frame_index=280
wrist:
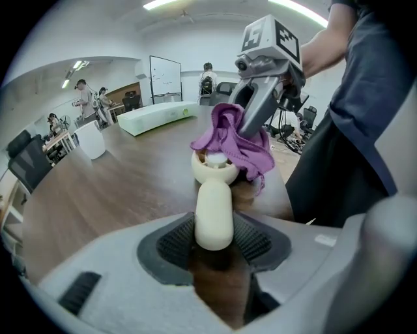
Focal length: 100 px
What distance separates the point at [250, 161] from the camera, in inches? 5.1 in
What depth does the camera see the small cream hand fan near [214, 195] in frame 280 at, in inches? 4.1 in
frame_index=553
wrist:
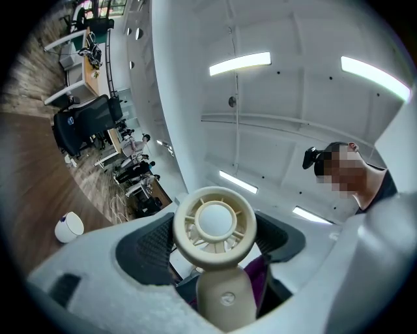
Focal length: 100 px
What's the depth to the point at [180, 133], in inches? 113.4 in
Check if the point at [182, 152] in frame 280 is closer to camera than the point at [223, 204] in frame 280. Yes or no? no
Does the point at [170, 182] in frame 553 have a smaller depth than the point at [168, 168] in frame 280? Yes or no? no
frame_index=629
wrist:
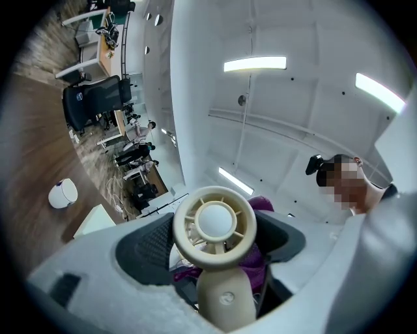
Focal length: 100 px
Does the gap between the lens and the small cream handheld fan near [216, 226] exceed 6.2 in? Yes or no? no
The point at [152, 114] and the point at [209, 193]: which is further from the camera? the point at [152, 114]
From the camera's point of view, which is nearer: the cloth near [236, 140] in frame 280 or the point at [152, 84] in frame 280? the cloth near [236, 140] in frame 280
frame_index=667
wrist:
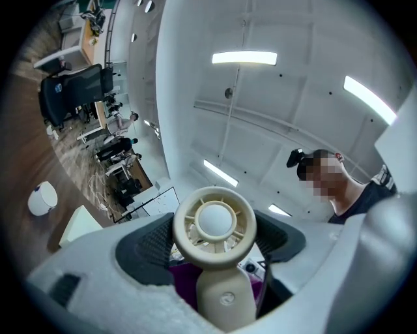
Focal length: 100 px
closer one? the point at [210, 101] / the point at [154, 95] the point at [154, 95]
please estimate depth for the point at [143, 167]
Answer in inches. 161.1 in
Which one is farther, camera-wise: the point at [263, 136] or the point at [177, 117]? the point at [177, 117]
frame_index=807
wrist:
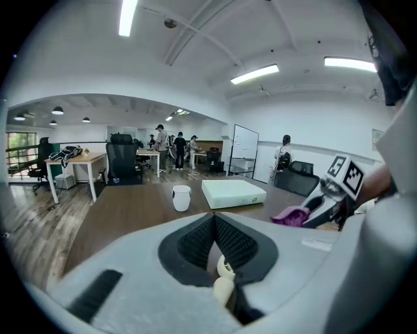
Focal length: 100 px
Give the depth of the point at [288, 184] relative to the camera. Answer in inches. 41.9 in
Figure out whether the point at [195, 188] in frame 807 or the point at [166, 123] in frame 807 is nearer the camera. the point at [195, 188] in frame 807
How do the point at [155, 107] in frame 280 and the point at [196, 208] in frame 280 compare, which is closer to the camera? the point at [196, 208] in frame 280
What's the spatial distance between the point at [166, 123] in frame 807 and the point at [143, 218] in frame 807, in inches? 237.4 in
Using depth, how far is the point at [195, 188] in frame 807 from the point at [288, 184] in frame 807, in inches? 46.1 in
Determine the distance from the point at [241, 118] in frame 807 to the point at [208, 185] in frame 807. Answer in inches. 149.7 in
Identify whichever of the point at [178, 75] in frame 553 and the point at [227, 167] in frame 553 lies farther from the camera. the point at [227, 167] in frame 553
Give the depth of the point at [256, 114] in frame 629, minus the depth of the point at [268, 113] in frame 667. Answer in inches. 12.7 in
